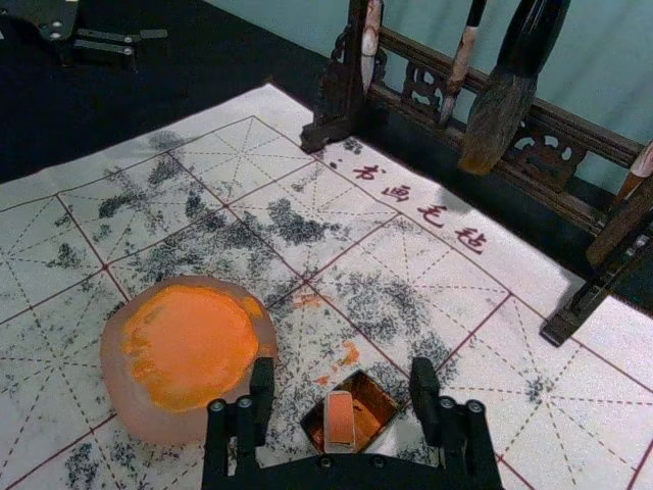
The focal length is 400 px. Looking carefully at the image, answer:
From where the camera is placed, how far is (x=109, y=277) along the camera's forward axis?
274mm

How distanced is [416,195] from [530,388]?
0.17 meters

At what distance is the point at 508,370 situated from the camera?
23.4cm

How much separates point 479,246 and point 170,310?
0.22 metres

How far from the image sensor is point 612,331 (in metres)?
0.25

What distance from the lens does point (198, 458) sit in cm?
20.1

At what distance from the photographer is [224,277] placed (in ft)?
0.91

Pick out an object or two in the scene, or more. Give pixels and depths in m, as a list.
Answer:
- block (341,421): 0.142 m

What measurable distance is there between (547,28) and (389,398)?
196 millimetres

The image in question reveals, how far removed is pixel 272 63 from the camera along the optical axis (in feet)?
1.64

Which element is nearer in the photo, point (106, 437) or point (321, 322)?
point (106, 437)

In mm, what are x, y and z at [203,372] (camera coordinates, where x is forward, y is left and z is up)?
(214, 64, -68)

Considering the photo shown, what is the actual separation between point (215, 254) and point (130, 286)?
2.37 inches

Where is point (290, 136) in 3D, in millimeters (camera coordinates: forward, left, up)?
(393, 33, 107)

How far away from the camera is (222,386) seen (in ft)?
0.69

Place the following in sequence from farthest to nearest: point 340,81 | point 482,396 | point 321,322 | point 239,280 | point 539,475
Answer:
point 340,81 → point 239,280 → point 321,322 → point 482,396 → point 539,475

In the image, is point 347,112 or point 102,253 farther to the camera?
point 347,112

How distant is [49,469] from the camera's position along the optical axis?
0.20m
